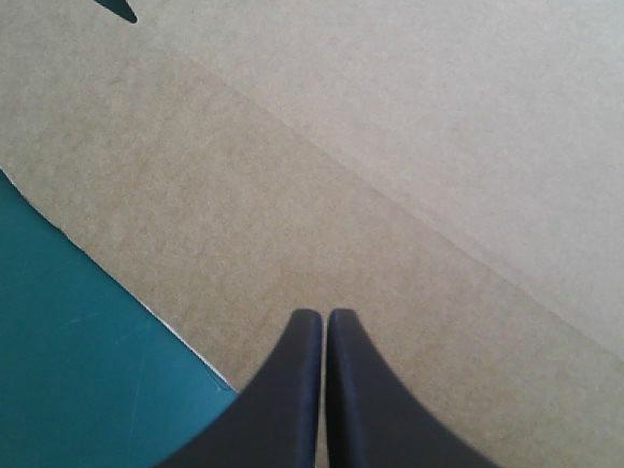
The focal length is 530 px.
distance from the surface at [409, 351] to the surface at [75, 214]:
0.16m
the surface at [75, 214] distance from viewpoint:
0.25m
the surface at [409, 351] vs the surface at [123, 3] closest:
The surface at [409, 351]
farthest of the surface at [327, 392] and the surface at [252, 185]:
The surface at [252, 185]
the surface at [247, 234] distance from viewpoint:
0.24m
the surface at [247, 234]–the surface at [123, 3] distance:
0.15m
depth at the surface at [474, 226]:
0.23m
